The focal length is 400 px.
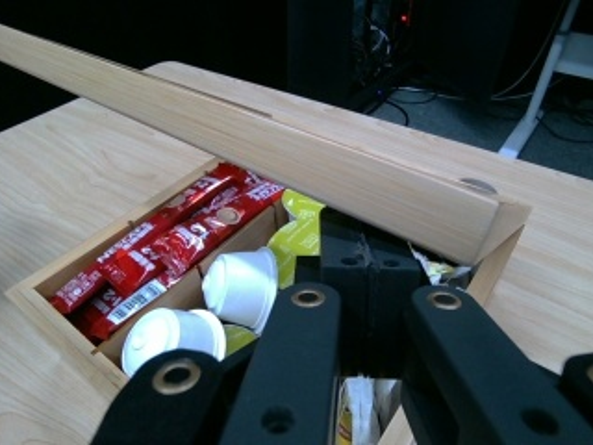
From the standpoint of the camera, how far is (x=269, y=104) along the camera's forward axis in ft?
1.816

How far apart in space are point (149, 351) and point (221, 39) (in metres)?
1.357

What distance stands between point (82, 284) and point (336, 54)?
137.2 cm

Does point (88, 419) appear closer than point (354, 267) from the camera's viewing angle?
No

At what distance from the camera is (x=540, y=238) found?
0.343m

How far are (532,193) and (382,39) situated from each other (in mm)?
1536

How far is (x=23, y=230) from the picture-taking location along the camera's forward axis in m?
0.398

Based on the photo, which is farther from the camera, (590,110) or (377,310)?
(590,110)

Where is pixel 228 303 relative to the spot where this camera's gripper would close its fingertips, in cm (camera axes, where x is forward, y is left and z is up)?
(11.6, 5.3, -3.8)

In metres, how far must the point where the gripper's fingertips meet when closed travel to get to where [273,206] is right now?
0.178

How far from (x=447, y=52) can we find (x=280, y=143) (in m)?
1.826

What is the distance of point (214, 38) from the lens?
4.383 ft

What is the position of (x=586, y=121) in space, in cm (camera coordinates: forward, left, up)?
(163.7, -123.8, 43.1)

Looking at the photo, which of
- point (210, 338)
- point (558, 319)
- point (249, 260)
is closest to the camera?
point (210, 338)

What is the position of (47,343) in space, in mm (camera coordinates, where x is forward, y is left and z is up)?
(304, 182, -89)

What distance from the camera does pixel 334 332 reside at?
6.3 centimetres

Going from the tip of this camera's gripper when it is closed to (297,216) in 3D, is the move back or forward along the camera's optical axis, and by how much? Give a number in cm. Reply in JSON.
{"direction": "forward", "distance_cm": 15.6}

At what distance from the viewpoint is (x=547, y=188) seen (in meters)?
0.392

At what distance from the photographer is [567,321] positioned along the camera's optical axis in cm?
28.2

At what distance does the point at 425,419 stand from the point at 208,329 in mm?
165

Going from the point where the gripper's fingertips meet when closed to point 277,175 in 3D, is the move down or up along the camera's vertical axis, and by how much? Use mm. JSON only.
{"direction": "up", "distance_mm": 18}

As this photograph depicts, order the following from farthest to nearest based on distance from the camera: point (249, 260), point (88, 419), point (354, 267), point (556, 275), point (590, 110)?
point (590, 110) → point (556, 275) → point (88, 419) → point (249, 260) → point (354, 267)

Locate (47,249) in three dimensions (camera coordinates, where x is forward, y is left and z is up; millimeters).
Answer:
(377, 225, -24)

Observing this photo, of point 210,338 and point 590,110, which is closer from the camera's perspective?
point 210,338

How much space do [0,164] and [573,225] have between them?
2.021 feet

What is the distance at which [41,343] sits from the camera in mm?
304

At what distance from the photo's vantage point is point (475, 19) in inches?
57.15
